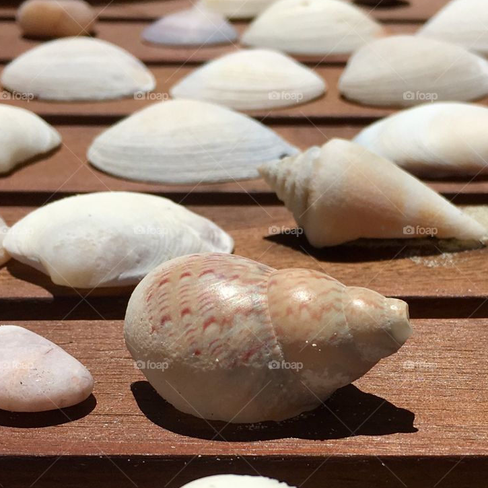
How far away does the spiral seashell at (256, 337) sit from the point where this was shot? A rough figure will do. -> About 19 centimeters.
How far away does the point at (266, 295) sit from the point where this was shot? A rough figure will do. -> About 20 centimeters.
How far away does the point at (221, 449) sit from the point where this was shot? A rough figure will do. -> About 19 centimeters.
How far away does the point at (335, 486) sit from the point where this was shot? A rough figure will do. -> About 19 centimeters.
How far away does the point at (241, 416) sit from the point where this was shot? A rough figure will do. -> About 20 centimeters.
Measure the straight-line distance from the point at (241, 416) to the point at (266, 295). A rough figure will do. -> About 2 centimeters.
